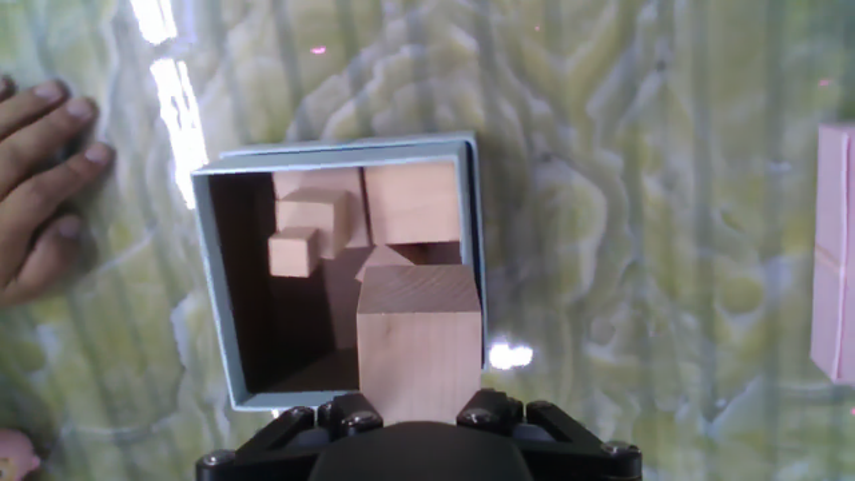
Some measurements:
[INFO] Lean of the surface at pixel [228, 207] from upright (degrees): 1 degree
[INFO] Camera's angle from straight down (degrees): 20 degrees
